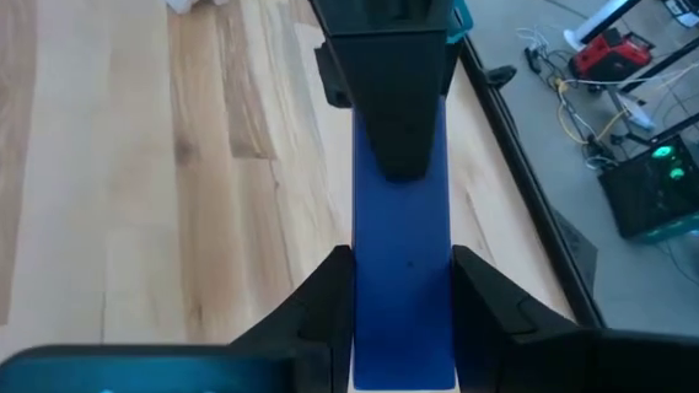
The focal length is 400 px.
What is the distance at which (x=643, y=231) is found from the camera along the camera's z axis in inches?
101.12

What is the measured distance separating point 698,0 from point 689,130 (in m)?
1.295

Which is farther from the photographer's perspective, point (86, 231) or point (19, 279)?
point (86, 231)

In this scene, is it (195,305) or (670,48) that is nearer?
(195,305)

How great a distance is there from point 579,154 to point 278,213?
3.115m

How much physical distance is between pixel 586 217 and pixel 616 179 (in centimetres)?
59.8

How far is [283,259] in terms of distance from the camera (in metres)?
0.307

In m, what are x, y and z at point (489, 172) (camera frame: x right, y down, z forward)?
(0.176, -0.030, 0.500)

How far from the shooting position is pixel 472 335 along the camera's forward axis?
7.0cm

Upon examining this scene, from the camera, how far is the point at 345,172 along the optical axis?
1.253ft

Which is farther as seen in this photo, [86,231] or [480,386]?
[86,231]

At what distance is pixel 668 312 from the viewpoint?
7.965 ft

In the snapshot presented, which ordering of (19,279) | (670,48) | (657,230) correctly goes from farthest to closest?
(670,48), (657,230), (19,279)

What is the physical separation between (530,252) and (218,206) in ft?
1.153

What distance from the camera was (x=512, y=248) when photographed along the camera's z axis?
448 mm

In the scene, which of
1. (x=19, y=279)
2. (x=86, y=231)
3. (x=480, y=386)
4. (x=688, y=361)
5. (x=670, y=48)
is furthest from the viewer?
(x=670, y=48)

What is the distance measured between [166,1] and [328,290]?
0.400m

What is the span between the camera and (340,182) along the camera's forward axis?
1.226 ft

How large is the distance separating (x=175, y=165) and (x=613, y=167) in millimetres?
3373

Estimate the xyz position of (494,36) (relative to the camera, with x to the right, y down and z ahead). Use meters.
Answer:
(1.115, -1.232, 3.061)

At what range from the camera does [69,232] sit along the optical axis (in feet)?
0.805

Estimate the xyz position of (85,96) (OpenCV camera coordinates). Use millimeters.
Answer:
(-194, -74, 293)

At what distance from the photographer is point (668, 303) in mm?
2479
